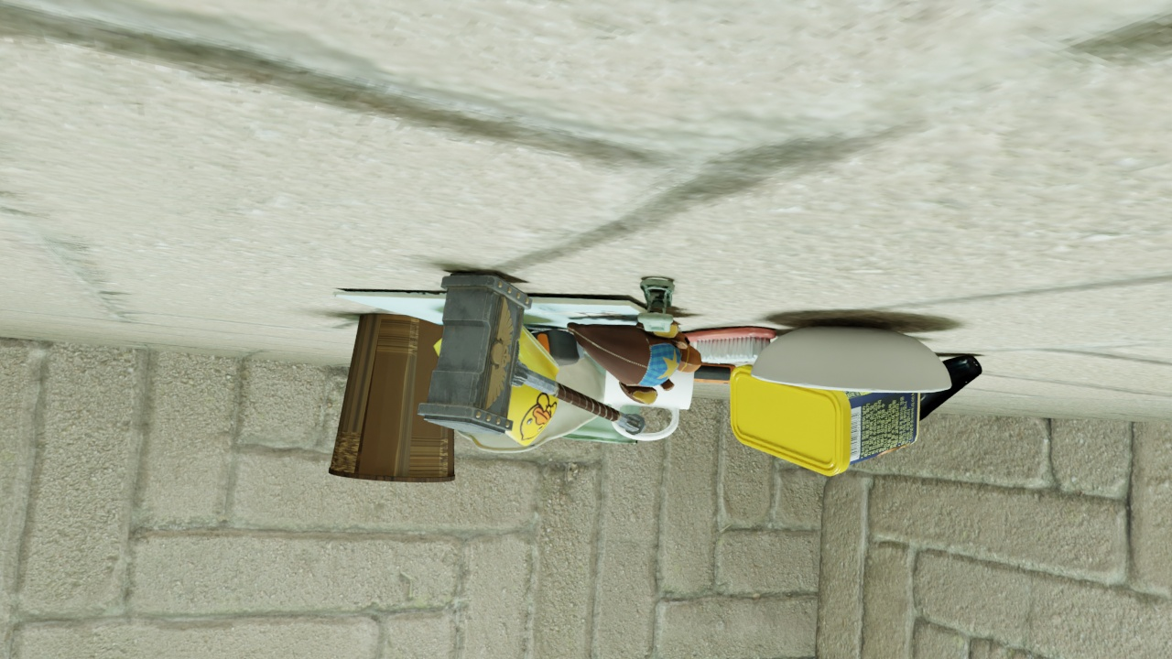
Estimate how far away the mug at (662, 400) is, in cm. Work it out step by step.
Opposite edges: (602, 400), (691, 400)
Actual size ≈ 9.5 cm
Apparent size = 691 - 602 = 89 px
Focal length ≈ 840 px
Distance from the camera = focal length × actual size / apparent size = 840 × 9.5 / 89 = 89.7 cm
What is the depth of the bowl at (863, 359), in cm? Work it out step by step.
Opposite edges: (752, 366), (949, 375)
Actual size ≈ 15.5 cm
Apparent size = √((949 - 752)² + (375 - 366)²) = 197 px
Distance from the camera = focal length × actual size / apparent size = 840 × 15.5 / 197 = 66.1 cm
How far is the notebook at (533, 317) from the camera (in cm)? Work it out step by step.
Opposite edges: (340, 298), (645, 306)
Actual size ≈ 26.4 cm
Apparent size = √((645 - 340)² + (306 - 298)²) = 305 px
Distance from the camera = focal length × actual size / apparent size = 840 × 26.4 / 305 = 72.7 cm
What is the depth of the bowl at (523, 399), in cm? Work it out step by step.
Opposite edges: (441, 339), (530, 446)
Actual size ≈ 11.8 cm
Apparent size = √((530 - 441)² + (446 - 339)²) = 139 px
Distance from the camera = focal length × actual size / apparent size = 840 × 11.8 / 139 = 71.3 cm
